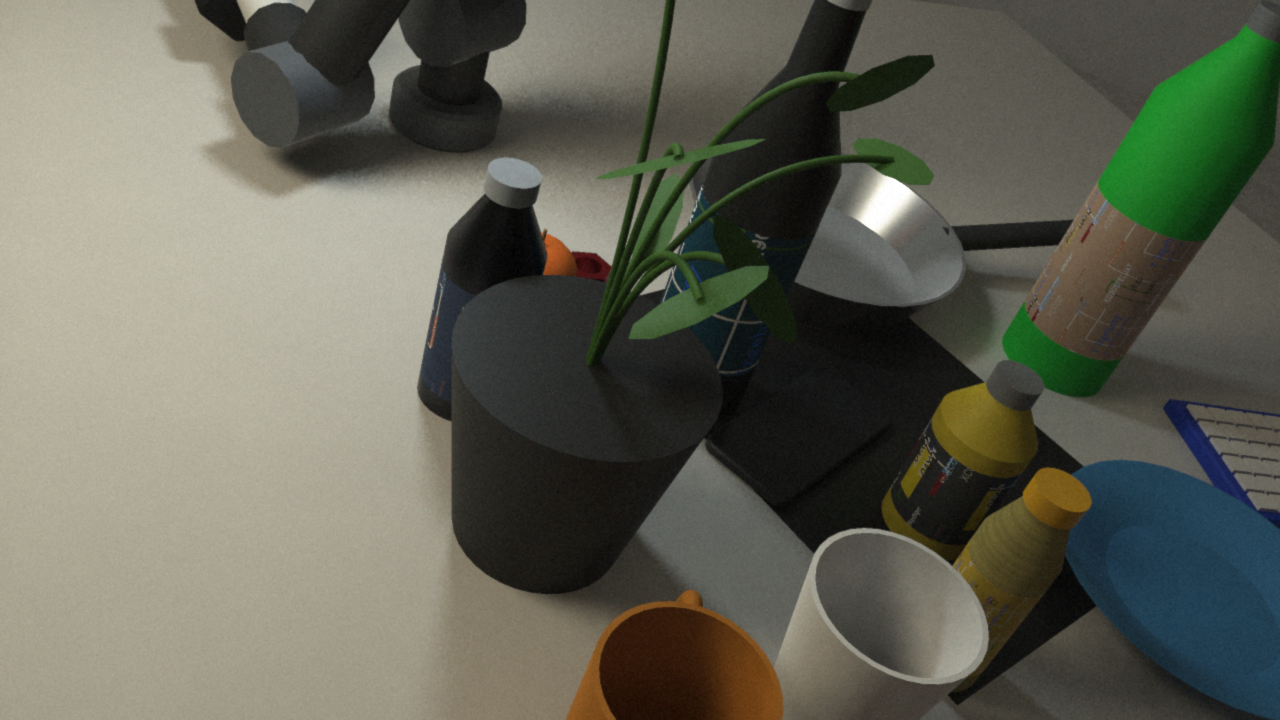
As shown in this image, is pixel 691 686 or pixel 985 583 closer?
pixel 691 686

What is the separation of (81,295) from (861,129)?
78.3 centimetres

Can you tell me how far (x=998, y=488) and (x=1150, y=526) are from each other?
19.1 cm

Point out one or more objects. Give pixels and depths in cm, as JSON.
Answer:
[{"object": "mug", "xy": [677, 668], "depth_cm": 51.6}, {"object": "plate", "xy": [1184, 578], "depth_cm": 76.6}]

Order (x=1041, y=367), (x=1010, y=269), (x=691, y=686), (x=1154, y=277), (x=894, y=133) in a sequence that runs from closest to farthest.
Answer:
(x=691, y=686) < (x=1154, y=277) < (x=1041, y=367) < (x=1010, y=269) < (x=894, y=133)

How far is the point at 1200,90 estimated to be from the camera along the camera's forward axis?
768 mm

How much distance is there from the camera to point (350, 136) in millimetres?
908

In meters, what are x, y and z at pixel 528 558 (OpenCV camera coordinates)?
(-0.058, 0.103, 0.588)

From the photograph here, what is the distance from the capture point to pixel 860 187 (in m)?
1.02

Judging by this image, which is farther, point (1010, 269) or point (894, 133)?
point (894, 133)

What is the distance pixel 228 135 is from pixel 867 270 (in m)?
0.52

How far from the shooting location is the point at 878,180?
1018mm

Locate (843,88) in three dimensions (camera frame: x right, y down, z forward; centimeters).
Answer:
(8.2, -10.9, 45.6)

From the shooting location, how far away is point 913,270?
0.98m

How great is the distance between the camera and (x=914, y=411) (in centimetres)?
83.3

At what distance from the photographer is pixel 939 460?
2.245 ft

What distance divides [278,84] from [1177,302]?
2.725 feet

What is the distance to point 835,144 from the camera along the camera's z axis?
2.139 feet
